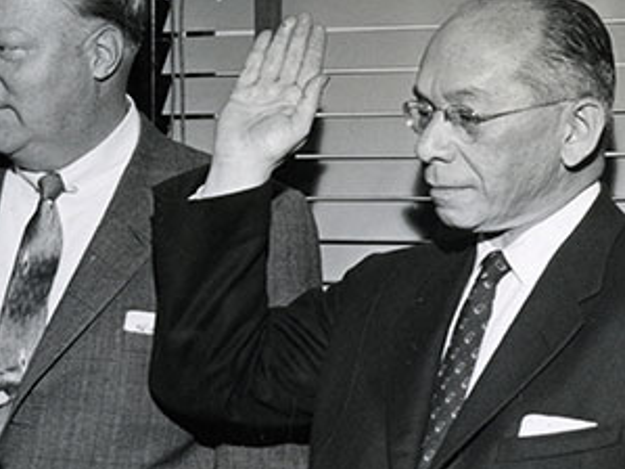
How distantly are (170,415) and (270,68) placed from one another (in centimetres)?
63

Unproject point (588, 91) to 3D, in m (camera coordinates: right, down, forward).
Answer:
(0.43, -0.23, 2.40)

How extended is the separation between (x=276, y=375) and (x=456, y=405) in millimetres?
382

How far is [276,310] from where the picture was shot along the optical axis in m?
2.68

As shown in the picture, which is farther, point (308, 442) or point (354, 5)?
point (354, 5)

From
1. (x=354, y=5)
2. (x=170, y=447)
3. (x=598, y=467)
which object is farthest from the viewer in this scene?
(x=354, y=5)

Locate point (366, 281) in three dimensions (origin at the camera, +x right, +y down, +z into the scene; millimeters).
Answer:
(94, 81, 2635)

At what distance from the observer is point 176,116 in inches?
138

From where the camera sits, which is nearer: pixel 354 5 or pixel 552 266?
pixel 552 266

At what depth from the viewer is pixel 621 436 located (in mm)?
2221

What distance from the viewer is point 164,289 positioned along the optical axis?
8.20ft

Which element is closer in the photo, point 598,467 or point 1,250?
point 598,467

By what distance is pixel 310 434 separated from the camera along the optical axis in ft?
8.75

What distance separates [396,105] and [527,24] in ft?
3.44

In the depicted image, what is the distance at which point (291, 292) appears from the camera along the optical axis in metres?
2.75

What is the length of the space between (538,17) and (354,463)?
2.48ft

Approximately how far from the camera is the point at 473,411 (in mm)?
2263

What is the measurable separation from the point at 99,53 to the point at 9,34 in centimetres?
17

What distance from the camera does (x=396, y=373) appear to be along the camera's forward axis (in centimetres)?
242

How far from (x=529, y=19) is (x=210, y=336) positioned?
0.73 metres

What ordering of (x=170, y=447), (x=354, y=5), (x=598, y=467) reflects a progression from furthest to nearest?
(x=354, y=5), (x=170, y=447), (x=598, y=467)

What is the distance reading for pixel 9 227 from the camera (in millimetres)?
2823

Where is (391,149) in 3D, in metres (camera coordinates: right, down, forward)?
(0.18, -0.19, 3.43)
